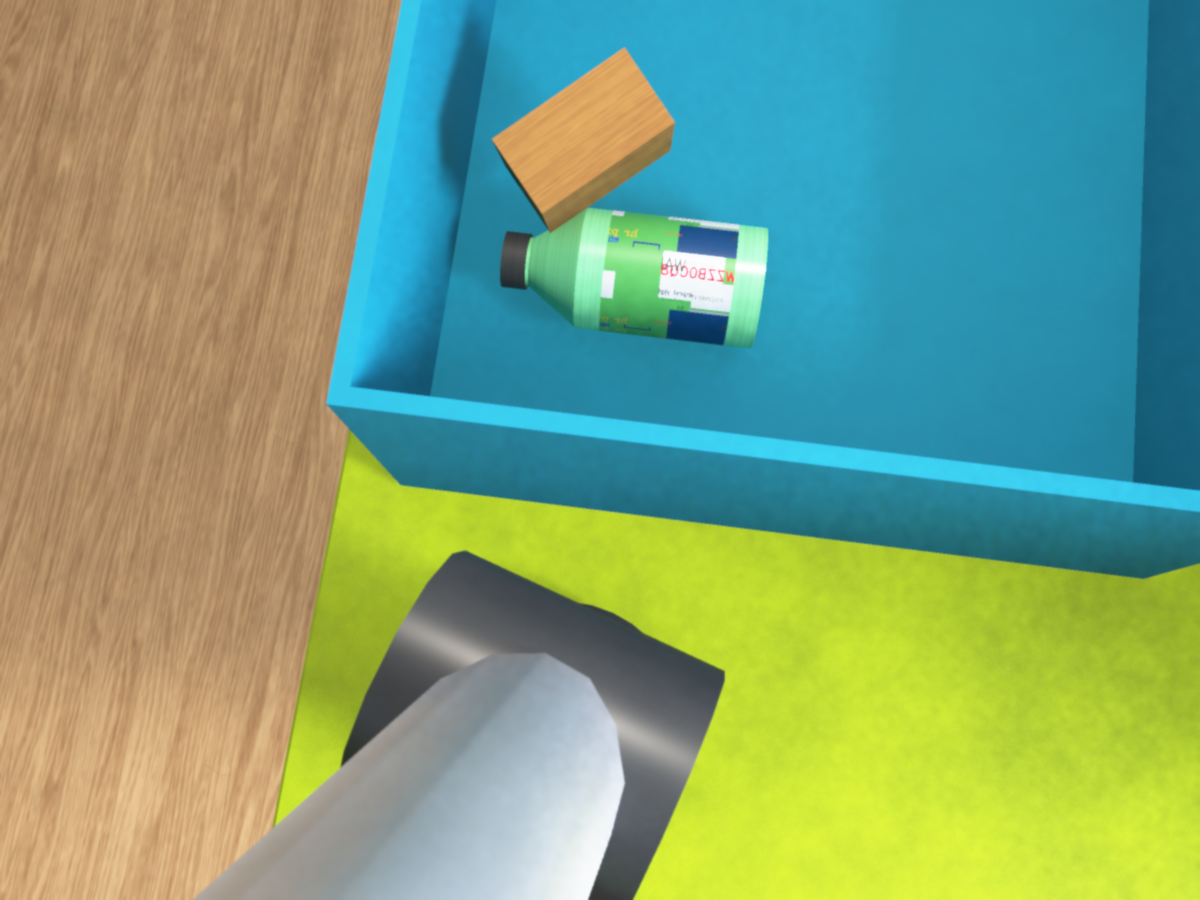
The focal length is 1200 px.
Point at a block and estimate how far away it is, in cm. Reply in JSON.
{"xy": [586, 140], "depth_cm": 56.7}
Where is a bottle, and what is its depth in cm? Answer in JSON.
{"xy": [645, 275], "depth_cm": 61.0}
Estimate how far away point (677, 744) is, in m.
0.388
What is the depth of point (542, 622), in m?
0.410
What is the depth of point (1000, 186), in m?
0.684
